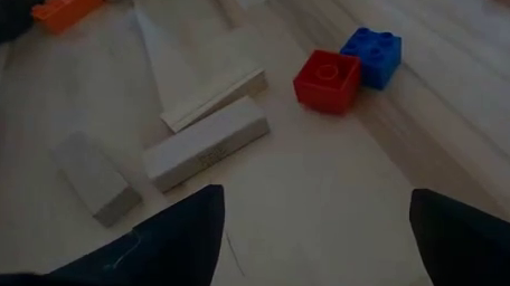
To get the blue brick at <375, 46> to the horizontal middle of the wrist-camera image, which way does it need to be moved sideways?
Answer:
left
For the blue brick at <375, 46> to reach the location of the red block at <327, 80>, what distances along the camera's left/right, up/down and forward/back are needed? Give it in centimeters. Round it. Count right and up and forward as positive.
Answer:
-3, -2, -1
Is the width of the red block at <327, 80> greater than 9.4 centimeters?
Answer:
nope
